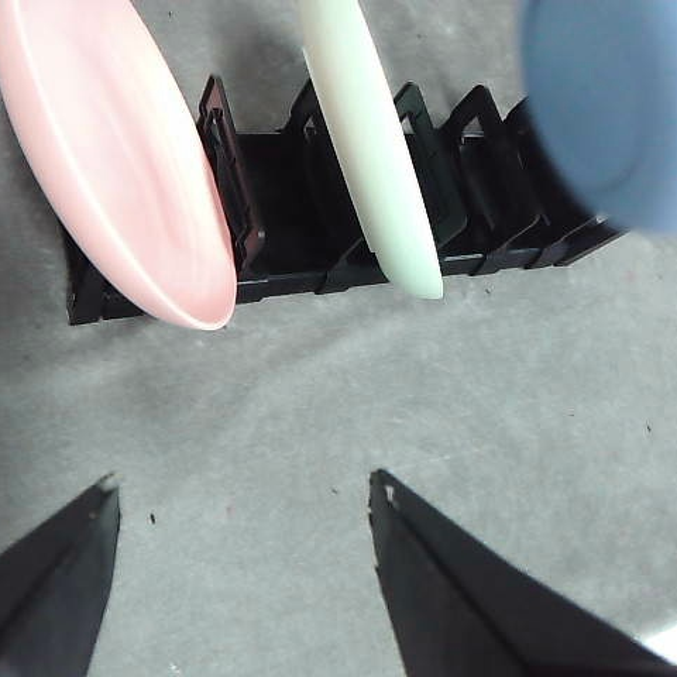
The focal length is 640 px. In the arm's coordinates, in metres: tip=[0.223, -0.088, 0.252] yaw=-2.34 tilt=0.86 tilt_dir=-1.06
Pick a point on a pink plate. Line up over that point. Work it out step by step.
Pink plate: pixel (99, 112)
Spot straight below the gripper: (101, 593)
Gap right in the image ≈ -0.034 m
Gap up in the image ≈ 0.216 m
Image right, in the arm's axes = (cos(yaw), sin(yaw)) = (cos(-2.34), sin(-2.34)) = (-0.696, -0.718)
Image up, in the arm's axes = (-sin(yaw), cos(yaw)) = (0.718, -0.696)
Move = gap right × image right + gap up × image up = -0.034 × (-0.696, -0.718) + 0.216 × (0.718, -0.696) = (0.179, -0.126) m
Target = tip + move = (0.223, -0.088) + (0.179, -0.126) = (0.402, -0.214) m
Length of the move = √(0.179² + (-0.126)²) = 0.219 m
Lined up before moving (within 0.02 m)? 0.219 ≥ 0.02, so no
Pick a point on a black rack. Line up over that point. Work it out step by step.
Black rack: pixel (499, 208)
Spot straight below the gripper: (101, 593)
Gap right in the image ≈ 0.251 m
Gap up in the image ≈ 0.260 m
Image right, in the arm's axes = (cos(yaw), sin(yaw)) = (cos(-2.34), sin(-2.34)) = (-0.696, -0.718)
Image up, in the arm's axes = (-sin(yaw), cos(yaw)) = (0.718, -0.696)
Move = gap right × image right + gap up × image up = 0.251 × (-0.696, -0.718) + 0.260 × (0.718, -0.696) = (0.012, -0.361) m
Target = tip + move = (0.223, -0.088) + (0.012, -0.361) = (0.235, -0.449) m
Length of the move = √(0.012² + (-0.361)²) = 0.361 m
Lined up before moving (within 0.02 m)? 0.361 ≥ 0.02, so no
